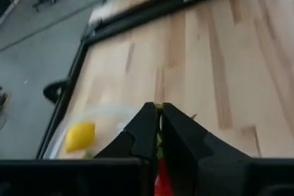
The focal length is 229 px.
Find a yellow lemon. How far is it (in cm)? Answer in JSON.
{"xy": [79, 137], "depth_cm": 36.5}
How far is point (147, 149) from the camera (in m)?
0.063
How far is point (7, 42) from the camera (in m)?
4.020
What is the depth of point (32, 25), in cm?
385.7
